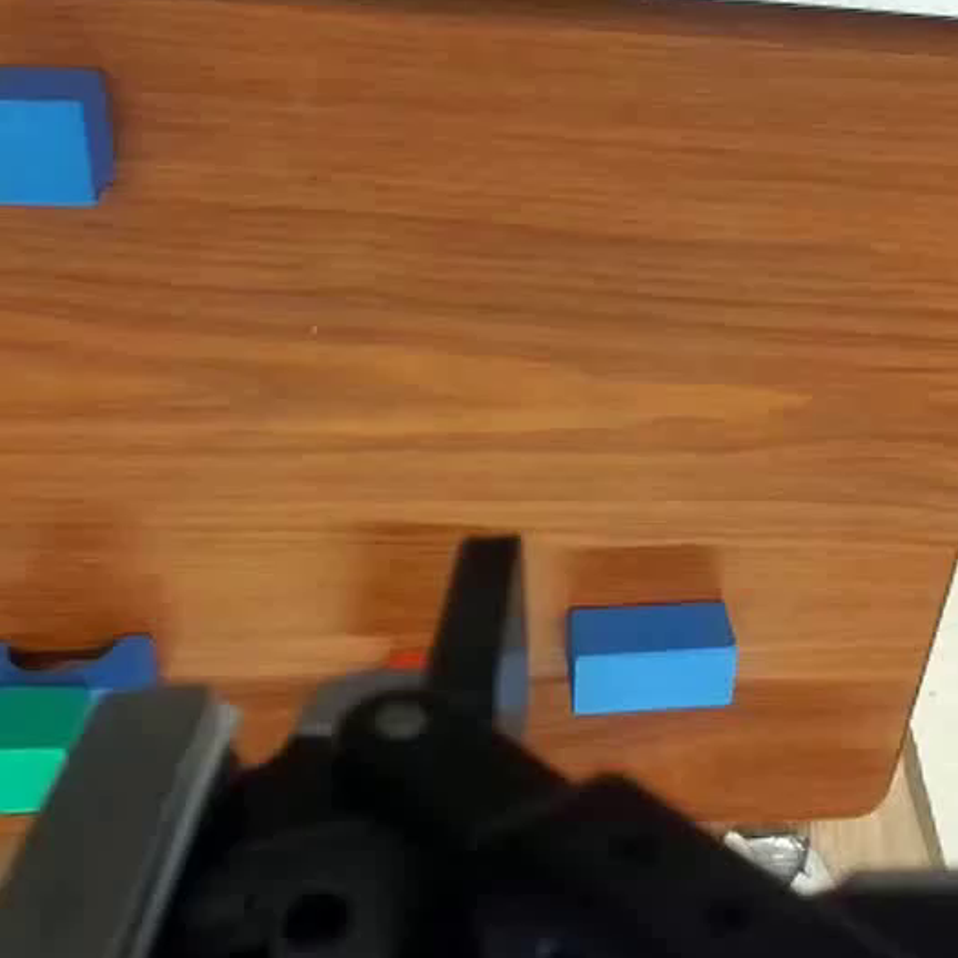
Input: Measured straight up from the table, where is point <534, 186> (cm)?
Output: 0.0
